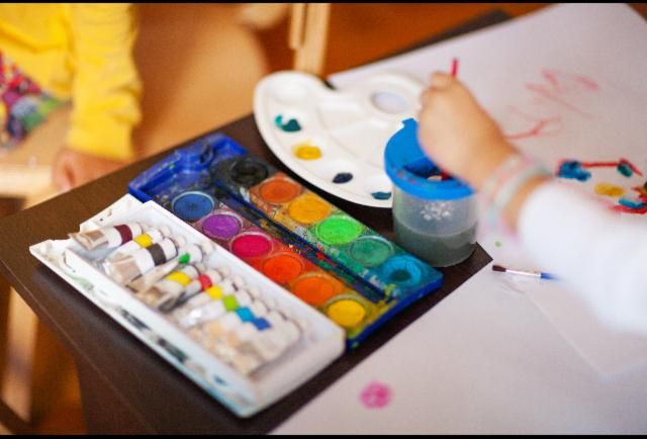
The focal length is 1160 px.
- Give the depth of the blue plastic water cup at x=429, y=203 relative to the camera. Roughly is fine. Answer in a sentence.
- The blue plastic water cup at x=429, y=203 lies at roughly 0.80 meters from the camera.
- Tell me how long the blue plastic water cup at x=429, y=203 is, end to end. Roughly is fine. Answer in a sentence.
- The maximum extent of the blue plastic water cup at x=429, y=203 is roughly 0.10 meters.
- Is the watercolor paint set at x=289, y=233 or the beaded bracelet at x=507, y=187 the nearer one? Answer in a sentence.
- Comparing the watercolor paint set at x=289, y=233 with the beaded bracelet at x=507, y=187, the nearer to the camera is the beaded bracelet.
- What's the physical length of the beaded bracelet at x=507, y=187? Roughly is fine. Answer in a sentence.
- In the real world, the longest dimension of the beaded bracelet at x=507, y=187 is about 0.05 meters.
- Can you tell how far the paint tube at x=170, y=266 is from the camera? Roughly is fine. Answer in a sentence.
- The distance from the camera to the paint tube at x=170, y=266 is 0.77 meters.
